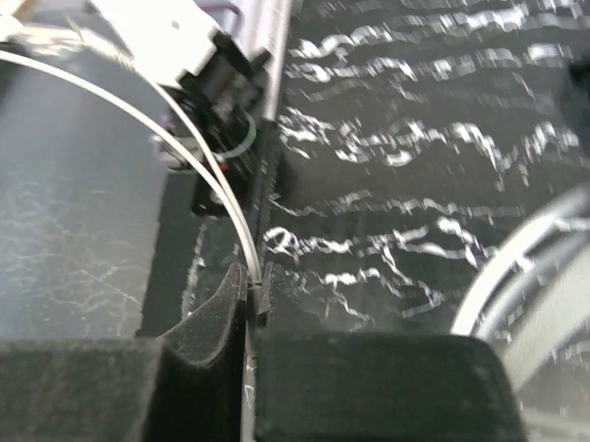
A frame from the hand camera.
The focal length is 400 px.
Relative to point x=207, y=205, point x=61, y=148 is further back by 8.4 centimeters.
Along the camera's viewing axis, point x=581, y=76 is 14.1 centimeters out.
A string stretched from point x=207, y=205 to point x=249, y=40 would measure 24.2 centimeters.
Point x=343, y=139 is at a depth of 45.2 centimeters.
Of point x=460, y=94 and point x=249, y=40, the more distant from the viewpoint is point x=249, y=40.
